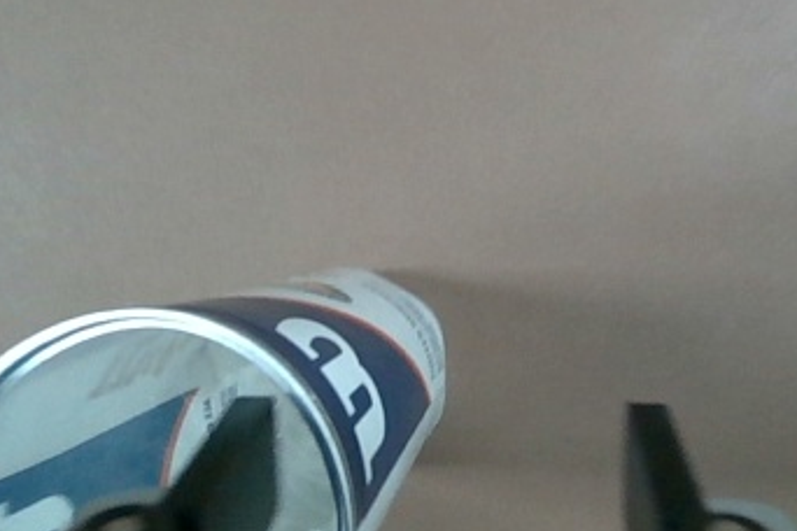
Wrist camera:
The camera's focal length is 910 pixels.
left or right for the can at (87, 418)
left

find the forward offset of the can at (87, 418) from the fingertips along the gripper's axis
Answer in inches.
0.3

